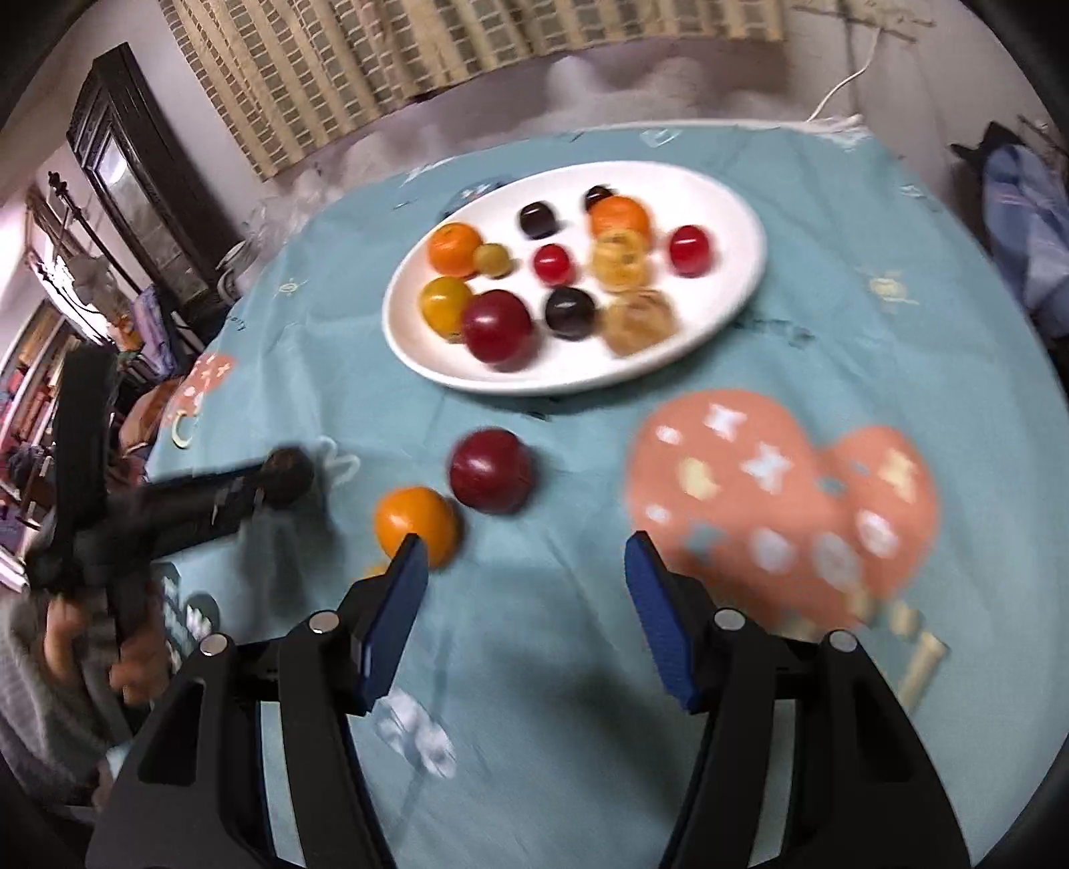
Operator: With the gripper fingers opening to 2cm, is the plum too wide to fit between them? True or false?
Robot: true
Operator: Toward the plate at <735, 220> in the image: is the plum moved up or down?
Robot: up
Operator: If the plate at <735, 220> stays put, which way does the plum go to reach it, right or left?
Robot: right
